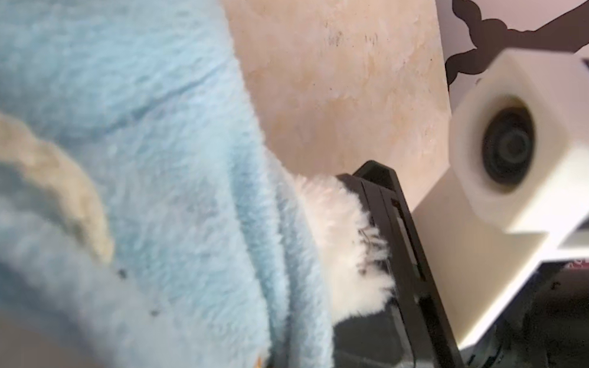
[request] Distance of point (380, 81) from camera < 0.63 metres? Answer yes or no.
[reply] yes
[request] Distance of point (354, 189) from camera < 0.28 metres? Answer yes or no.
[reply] yes
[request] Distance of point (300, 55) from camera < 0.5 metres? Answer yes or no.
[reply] yes
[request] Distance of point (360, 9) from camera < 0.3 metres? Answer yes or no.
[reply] no
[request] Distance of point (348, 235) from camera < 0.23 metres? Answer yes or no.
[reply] yes
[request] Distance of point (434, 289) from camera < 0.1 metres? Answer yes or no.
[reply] no
